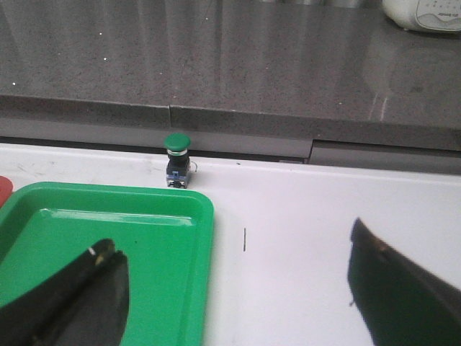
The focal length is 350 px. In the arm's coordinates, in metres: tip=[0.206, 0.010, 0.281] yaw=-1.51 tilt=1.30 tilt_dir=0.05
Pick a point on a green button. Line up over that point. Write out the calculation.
Green button: at (176, 142)
Where the gripper would land: below the image
Gap right in the image ≈ -0.074 m
Gap up in the image ≈ 0.342 m
Image right, in the arm's axes = (cos(yaw), sin(yaw)) = (cos(-1.51), sin(-1.51)) = (0.061, -0.998)
Image up, in the arm's axes = (-sin(yaw), cos(yaw)) = (0.998, 0.061)
Move = gap right × image right + gap up × image up = -0.074 × (0.061, -0.998) + 0.342 × (0.998, 0.061) = (0.337, 0.095) m
Goal = tip + move = (0.206, 0.010) + (0.337, 0.095) = (0.543, 0.105) m
Length of the move = √(0.337² + 0.095²) = 0.350 m
Already lined up (within 0.02 m)? 0.350 ≥ 0.02, so no
